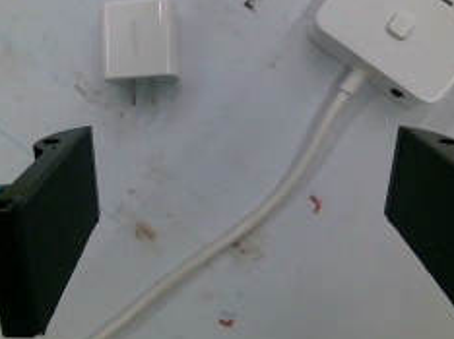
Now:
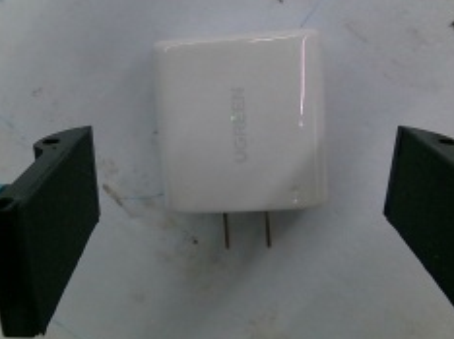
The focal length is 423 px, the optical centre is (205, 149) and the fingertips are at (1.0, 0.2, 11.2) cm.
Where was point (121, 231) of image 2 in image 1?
[83, 111]
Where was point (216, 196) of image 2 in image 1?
[125, 71]
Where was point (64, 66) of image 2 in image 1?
[60, 24]
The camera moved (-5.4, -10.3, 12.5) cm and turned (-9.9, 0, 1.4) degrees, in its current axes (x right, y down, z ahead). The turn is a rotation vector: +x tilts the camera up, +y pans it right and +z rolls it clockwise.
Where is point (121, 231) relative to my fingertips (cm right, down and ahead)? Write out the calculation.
Same point in image 1: (83, 111)
Lens distortion: small
Corrected for the turn = (83, 111) rotated by (9.9, 0, -1.4) degrees = (77, 39)
Shift in y = 39 - 231 = -192 px
Pixels from centre = 39 - 149 = -110 px
Depth = (focal length * move down - pixels from centre * move ahead) / shift = (423 * (-10.3) - (-110) * 12.5) / (-192) = (-4356.9 - (-1375)) / (-192) = -2981.9 / (-192) = 15.5 cm
Right of the camera = (x - centre x) * depth / focal length = (121 - 205) * 15.5 / 423 = -3.1 cm
Down from the camera = (y - centre y) * depth / focal length = (231 - 149) * 15.5 / 423 = 3.0 cm
Offset = (right, down, depth) - fingertips = (-3.1, 3.0, 15.5) - (1.0, 0.2, 11.2) = (-4.1, 2.8, 4.3) cm
Would closing now pinch that exact spot? no
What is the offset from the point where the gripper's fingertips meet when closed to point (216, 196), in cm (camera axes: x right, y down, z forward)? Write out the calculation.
Same point in image 1: (125, 71)
Lens distortion: small
Corrected for the turn = (125, 71) rotated by (9.9, 0, -1.4) degrees = (118, -6)
Shift in y = -6 - 196 = -202 px
Pixels from centre = -6 - 149 = -155 px
Depth = (focal length * move down - pixels from centre * move ahead) / shift = (423 * (-10.3) - (-155) * 12.5) / (-202) = (-4356.9 - (-1937.5)) / (-202) = -2419.4 / (-202) = 12.0 cm
Right of the camera = (x - centre x) * depth / focal length = (216 - 205) * 12.0 / 423 = 0.3 cm
Down from the camera = (y - centre y) * depth / focal length = (196 - 149) * 12.0 / 423 = 1.3 cm
Offset = (right, down, depth) - fingertips = (0.3, 1.3, 12.0) - (1.0, 0.2, 11.2) = (-0.7, 1.1, 0.8) cm
Would closing now pinch that exact spot? maybe
